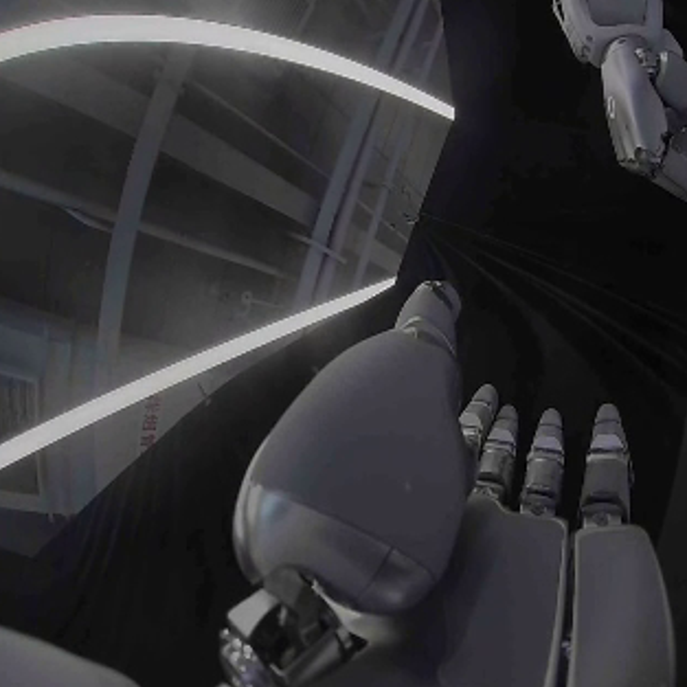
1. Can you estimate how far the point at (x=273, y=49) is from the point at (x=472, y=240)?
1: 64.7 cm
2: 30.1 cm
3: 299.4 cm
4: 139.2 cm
4
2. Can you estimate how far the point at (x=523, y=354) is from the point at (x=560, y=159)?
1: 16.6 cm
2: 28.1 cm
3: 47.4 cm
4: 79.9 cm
4
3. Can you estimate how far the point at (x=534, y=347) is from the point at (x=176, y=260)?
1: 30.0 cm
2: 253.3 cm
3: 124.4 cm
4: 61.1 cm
2
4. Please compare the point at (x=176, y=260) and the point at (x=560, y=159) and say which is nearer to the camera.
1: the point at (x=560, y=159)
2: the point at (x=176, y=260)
1
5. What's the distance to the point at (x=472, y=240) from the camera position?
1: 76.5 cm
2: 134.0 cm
2
